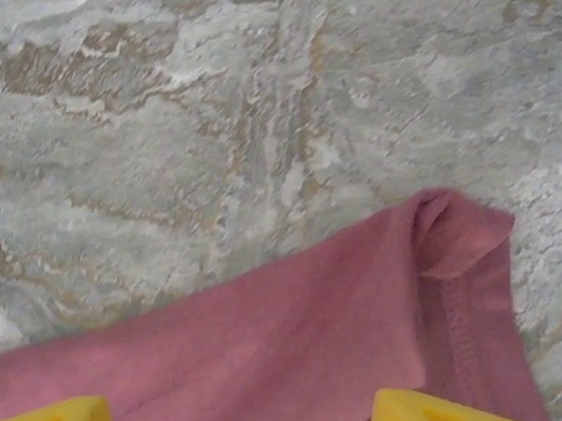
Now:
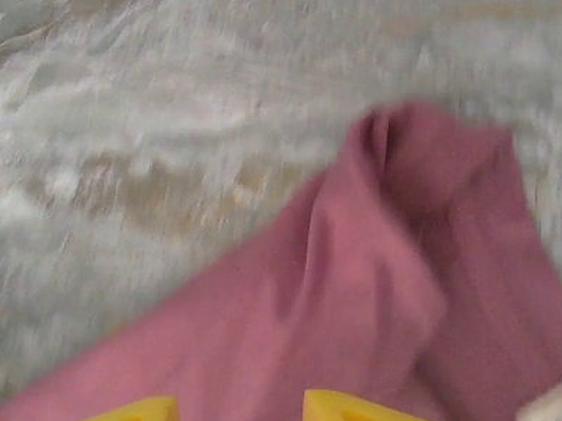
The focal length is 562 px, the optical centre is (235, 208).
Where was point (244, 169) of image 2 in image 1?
[89, 35]
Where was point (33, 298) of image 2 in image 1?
out of view
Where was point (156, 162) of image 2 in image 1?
[27, 43]
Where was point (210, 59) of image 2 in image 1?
out of view
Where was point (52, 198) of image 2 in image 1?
out of view
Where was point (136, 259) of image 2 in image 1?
[12, 118]
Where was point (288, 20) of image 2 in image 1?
out of view
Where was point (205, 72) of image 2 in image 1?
out of view
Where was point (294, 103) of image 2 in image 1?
out of view
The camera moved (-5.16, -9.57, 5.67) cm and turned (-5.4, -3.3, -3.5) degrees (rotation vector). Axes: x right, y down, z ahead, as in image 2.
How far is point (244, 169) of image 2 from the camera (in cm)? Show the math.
Match in image 1: (89, 35)
Lens distortion: small
Without the rotation = (89, 35) rotated by (5.4, 3.3, 3.5) degrees = (131, -30)
Disparity in y = -30 - 169 = -199 px
Pixels from centre = -30 - 208 = -238 px
Depth = (focal length · move down - pixels from centre · move ahead) / disparity = (562 · (-9.57) - (-238) · 5.67) / (-199) = (-5378.34 - (-1349.46)) / (-199) = -4028.88 / (-199) = 20.2 cm
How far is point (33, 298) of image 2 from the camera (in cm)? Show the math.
Match in image 1: out of view, so can't triangulate
Estimated depth ≈ 23.6 cm
